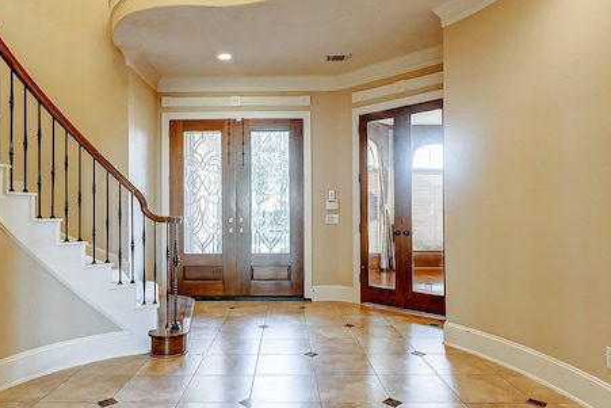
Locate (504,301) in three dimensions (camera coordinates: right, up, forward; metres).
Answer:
(1.52, -0.74, 3.30)

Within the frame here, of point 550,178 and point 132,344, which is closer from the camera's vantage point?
point 550,178

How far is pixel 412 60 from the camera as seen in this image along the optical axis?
4746 mm

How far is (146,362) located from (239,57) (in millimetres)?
3302

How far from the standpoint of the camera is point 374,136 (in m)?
5.24

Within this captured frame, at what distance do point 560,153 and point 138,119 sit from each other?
4186 mm

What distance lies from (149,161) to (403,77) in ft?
10.6

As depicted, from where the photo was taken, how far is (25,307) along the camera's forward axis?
113 inches

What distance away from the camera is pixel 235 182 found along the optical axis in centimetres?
552

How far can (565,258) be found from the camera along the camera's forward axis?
2.77 metres

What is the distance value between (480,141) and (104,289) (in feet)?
10.6

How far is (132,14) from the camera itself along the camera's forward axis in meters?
3.74

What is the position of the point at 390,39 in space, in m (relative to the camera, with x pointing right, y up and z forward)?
(0.87, 1.68, 4.34)

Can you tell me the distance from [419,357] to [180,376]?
1872 millimetres

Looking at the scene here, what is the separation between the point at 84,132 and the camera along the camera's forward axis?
13.7ft

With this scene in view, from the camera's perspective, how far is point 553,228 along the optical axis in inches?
113

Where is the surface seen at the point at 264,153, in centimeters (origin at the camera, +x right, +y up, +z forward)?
(-55, 67, 559)

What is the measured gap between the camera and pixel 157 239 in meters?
5.22

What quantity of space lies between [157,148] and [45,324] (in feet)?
9.65

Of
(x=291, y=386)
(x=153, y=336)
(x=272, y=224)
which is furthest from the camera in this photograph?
(x=272, y=224)

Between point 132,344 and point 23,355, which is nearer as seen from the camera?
point 23,355

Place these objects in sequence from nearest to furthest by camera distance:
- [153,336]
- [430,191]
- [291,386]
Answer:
[291,386]
[153,336]
[430,191]

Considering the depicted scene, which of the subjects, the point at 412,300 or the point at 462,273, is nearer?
the point at 462,273
